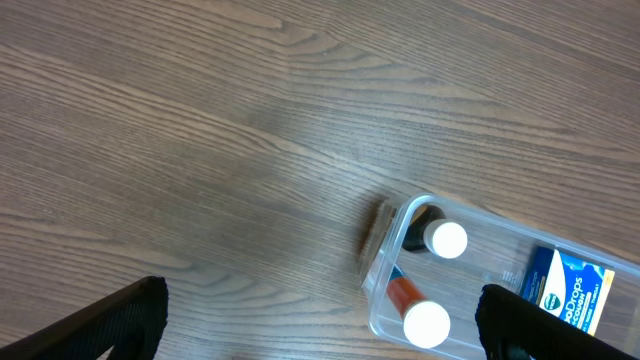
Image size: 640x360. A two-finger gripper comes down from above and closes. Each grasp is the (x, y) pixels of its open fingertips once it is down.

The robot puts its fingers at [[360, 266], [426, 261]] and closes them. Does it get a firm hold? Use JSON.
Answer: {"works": false, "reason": "finger_hits_object"}

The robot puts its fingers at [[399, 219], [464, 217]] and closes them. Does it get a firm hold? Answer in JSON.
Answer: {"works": true}

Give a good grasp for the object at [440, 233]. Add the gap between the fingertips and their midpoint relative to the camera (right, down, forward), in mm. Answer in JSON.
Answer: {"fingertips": [[420, 259], [444, 204]], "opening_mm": 53, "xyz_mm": [99, 46, 290]}

